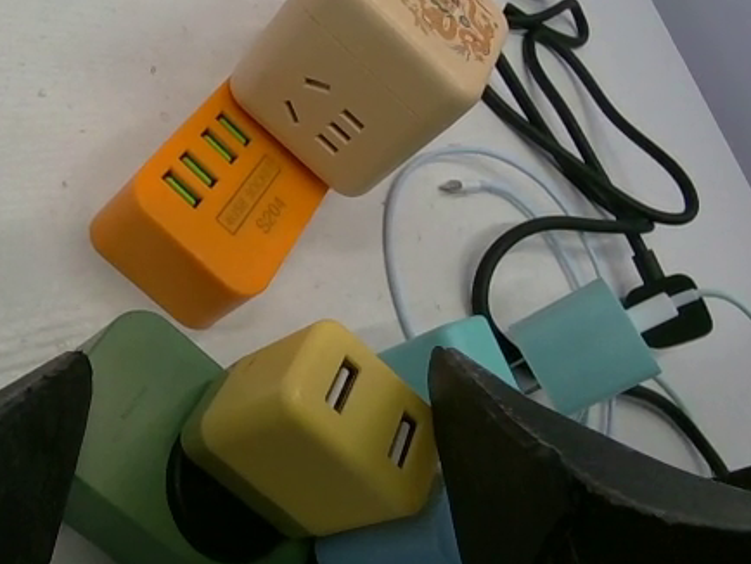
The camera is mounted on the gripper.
### For grasp planning: is the width of the yellow USB plug less than 0.033 metres?
No.

### The yellow USB plug stays where it is. Does the beige cube at (371, 51) need to move up or down in the image to get there?
Down.

